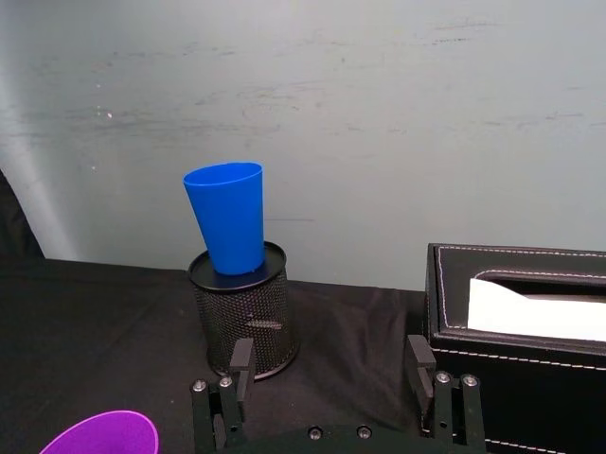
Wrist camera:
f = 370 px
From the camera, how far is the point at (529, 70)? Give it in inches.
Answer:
22.1
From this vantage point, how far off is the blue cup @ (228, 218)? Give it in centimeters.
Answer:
27.9
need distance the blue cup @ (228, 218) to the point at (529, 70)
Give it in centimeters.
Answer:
54.3
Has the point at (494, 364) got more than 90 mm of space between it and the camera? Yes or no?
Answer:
Yes.
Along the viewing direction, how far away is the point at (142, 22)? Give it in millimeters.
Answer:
682
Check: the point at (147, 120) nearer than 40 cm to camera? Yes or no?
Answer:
No.
